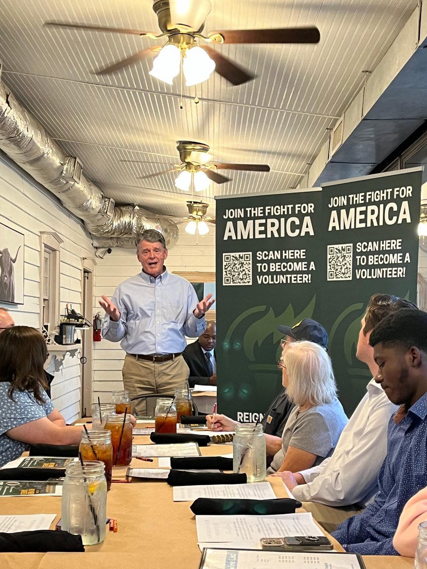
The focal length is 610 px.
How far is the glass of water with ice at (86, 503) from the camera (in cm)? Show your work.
Opposite edges: (88, 461), (85, 546)
Actual span ≈ 19.0 cm
Apparent span = sqrt((88 - 85)^2 + (546 - 461)^2) = 85 px
Depth = focal length * actual span / apparent span = 610 * 19.0 / 85 = 136.4 cm
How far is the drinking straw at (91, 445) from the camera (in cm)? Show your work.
Opposite edges: (83, 425), (97, 460)
Actual span ≈ 11.1 cm
Apparent span = sqrt((97 - 83)^2 + (460 - 425)^2) = 38 px
Depth = focal length * actual span / apparent span = 610 * 11.1 / 38 = 178.2 cm
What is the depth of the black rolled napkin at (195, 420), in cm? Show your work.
Opposite edges: (180, 420), (206, 420)
Actual span ≈ 12.8 cm
Apparent span = 206 - 180 = 26 px
Depth = focal length * actual span / apparent span = 610 * 12.8 / 26 = 300.3 cm
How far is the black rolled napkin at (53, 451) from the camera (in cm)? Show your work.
Opposite edges: (29, 450), (78, 451)
Actual span ≈ 18.4 cm
Apparent span = sqrt((78 - 29)^2 + (451 - 450)^2) = 49 px
Depth = focal length * actual span / apparent span = 610 * 18.4 / 49 = 229.1 cm
